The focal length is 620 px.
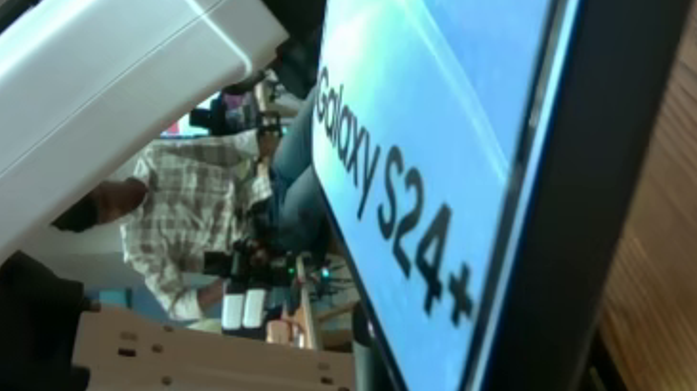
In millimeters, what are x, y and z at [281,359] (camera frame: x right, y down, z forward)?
(-35, 87, 329)

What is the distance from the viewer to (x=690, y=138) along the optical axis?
0.363 meters

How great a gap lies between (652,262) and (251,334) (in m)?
1.654

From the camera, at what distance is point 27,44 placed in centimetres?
19.6

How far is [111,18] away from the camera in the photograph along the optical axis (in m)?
0.192

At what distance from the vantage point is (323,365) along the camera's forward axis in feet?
1.118

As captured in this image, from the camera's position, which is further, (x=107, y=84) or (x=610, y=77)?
(x=107, y=84)

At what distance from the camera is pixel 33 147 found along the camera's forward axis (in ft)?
0.686

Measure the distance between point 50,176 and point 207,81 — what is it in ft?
0.205

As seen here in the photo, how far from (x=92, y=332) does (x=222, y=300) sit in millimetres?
1633

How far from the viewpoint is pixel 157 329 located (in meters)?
0.315

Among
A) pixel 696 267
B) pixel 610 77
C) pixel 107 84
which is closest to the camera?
pixel 610 77

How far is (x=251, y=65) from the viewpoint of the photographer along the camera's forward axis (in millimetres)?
205

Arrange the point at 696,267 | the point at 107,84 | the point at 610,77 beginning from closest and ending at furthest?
the point at 610,77 → the point at 107,84 → the point at 696,267

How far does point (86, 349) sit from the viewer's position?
285mm

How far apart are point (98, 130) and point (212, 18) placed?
0.178 ft

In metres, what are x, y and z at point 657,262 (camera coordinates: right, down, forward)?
(0.203, 0.044, 0.389)

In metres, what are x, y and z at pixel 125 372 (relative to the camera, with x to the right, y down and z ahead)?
(-0.100, 0.080, 0.285)

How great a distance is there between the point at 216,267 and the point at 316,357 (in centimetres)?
148.0

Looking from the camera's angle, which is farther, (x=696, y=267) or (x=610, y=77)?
(x=696, y=267)

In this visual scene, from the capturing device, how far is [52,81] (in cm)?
19.9

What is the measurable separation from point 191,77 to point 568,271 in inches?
7.26
